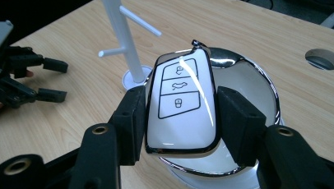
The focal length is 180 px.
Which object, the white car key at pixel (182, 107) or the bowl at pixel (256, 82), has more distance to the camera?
the bowl
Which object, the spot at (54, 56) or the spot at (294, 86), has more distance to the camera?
the spot at (54, 56)
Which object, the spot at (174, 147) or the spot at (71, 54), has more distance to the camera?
the spot at (71, 54)
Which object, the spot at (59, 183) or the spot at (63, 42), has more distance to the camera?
the spot at (63, 42)
